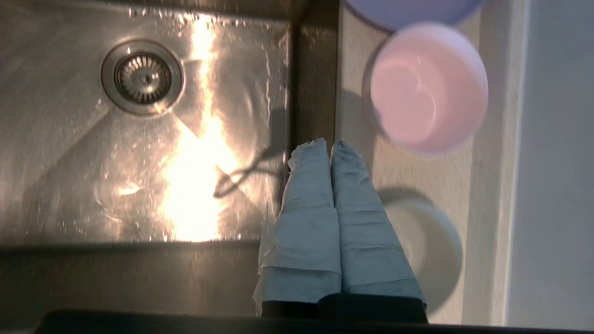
the matte pale pink round bowl width: 0.119 m.
the matte pale pink round bowl depth: 0.318 m.
